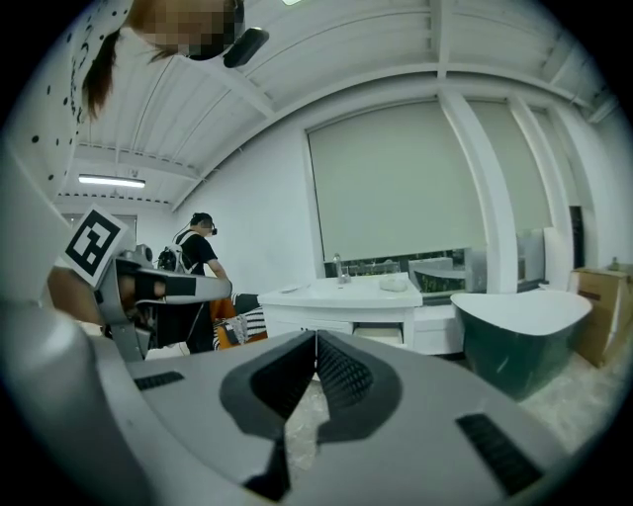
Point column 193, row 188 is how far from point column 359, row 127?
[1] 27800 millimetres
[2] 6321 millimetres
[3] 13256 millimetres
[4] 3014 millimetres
[4] 3014 millimetres

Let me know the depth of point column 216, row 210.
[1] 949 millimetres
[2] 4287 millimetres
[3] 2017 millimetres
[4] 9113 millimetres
[3] 2017 millimetres

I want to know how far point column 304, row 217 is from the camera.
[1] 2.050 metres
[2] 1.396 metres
[2] 1.396 metres

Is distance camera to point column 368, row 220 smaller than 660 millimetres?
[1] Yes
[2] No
[2] No

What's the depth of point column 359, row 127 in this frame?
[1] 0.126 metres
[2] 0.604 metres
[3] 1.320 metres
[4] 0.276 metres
[3] 1.320 metres

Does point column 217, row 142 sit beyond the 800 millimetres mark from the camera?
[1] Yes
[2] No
[1] Yes

